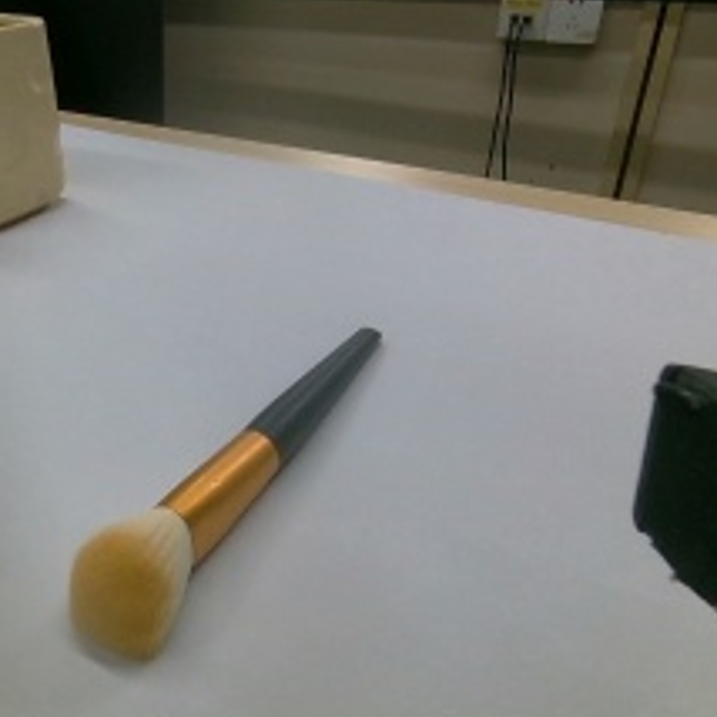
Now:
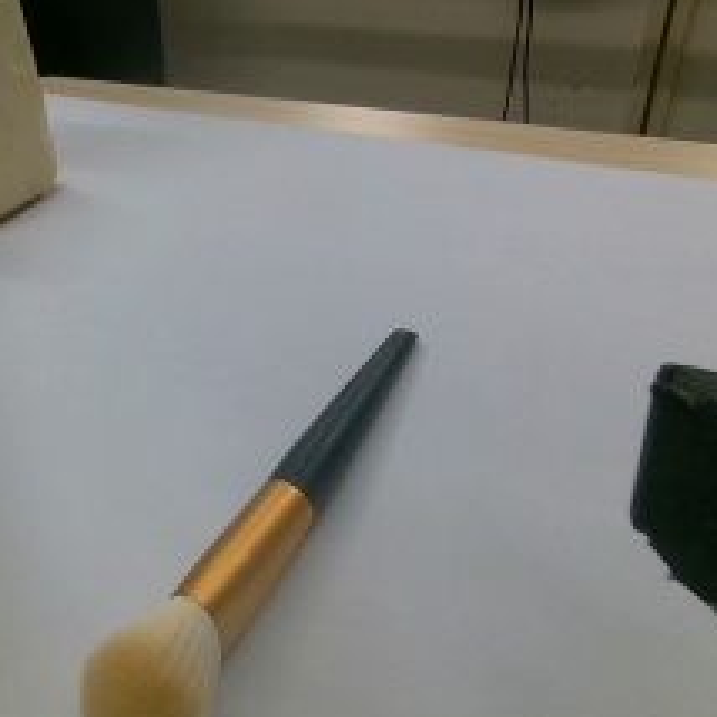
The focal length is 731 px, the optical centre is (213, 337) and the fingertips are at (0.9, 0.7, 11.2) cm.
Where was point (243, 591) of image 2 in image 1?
[214, 515]
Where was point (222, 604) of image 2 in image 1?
[196, 520]
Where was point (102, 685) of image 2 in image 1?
[89, 568]
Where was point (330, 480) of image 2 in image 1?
[296, 438]
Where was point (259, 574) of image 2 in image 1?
[229, 503]
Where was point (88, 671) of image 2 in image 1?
[78, 560]
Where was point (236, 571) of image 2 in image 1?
[210, 495]
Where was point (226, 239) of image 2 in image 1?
[216, 251]
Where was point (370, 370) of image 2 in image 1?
[337, 356]
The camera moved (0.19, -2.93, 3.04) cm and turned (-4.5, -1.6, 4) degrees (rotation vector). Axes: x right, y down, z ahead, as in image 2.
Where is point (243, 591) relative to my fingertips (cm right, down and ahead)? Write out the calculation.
Match in image 1: (214, 515)
Lens distortion: small
With the camera's turn undone = (214, 515) rotated by (4.5, 1.6, -4) degrees = (244, 454)
Disparity in y = 454 - 591 = -137 px
Pixels from centre = 454 - 337 = 117 px
Depth = (focal length · move down - pixels from centre · move ahead) / disparity = (731 · (-2.93) - 117 · 3.04) / (-137) = (-2141.83 - 355.68) / (-137) = -2497.51 / (-137) = 18.2 cm
Right of the camera = (x - centre x) · depth / focal length = (243 - 213) · 18.2 / 731 = 0.7 cm
Down from the camera = (y - centre y) · depth / focal length = (591 - 337) · 18.2 / 731 = 6.3 cm
From the fingertips = (right, down, depth) - fingertips = (0.7, 6.3, 18.2) - (0.9, 0.7, 11.2) = (-0.2, 5.6, 7.0) cm
Between the fingers? no
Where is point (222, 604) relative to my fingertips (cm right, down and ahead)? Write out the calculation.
Match in image 1: (196, 520)
Lens distortion: small
With the camera's turn undone = (196, 520) rotated by (4.5, 1.6, -4) degrees = (227, 460)
Disparity in y = 460 - 604 = -144 px
Pixels from centre = 460 - 337 = 123 px
Depth = (focal length · move down - pixels from centre · move ahead) / disparity = (731 · (-2.93) - 123 · 3.04) / (-144) = (-2141.83 - 373.92) / (-144) = -2515.75 / (-144) = 17.5 cm
Right of the camera = (x - centre x) · depth / focal length = (222 - 213) · 17.5 / 731 = 0.2 cm
Down from the camera = (y - centre y) · depth / focal length = (604 - 337) · 17.5 / 731 = 6.4 cm
From the fingertips = (right, down, depth) - fingertips = (0.2, 6.4, 17.5) - (0.9, 0.7, 11.2) = (-0.7, 5.7, 6.3) cm
Between the fingers? no
